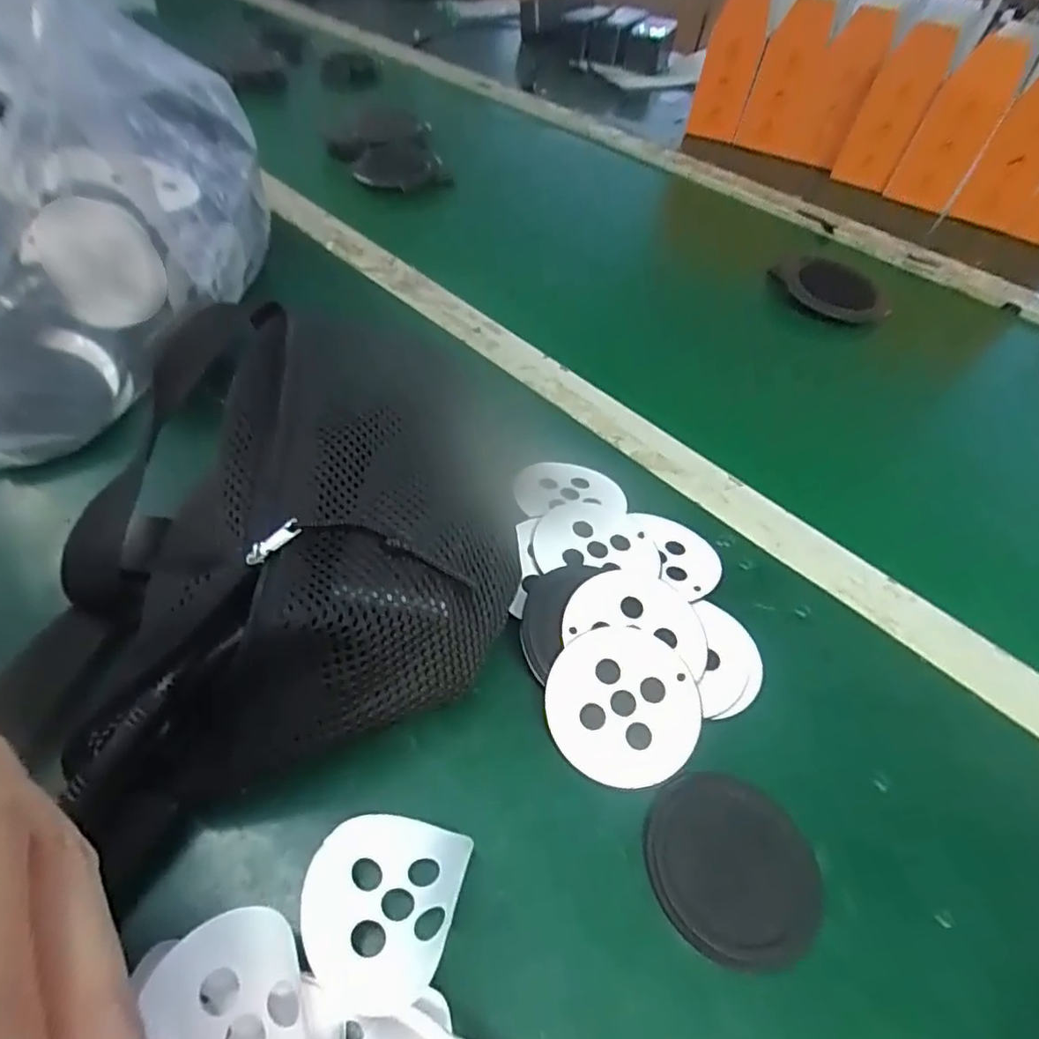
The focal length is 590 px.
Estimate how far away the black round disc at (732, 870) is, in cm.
21.7
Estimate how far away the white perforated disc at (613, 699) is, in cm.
24.4
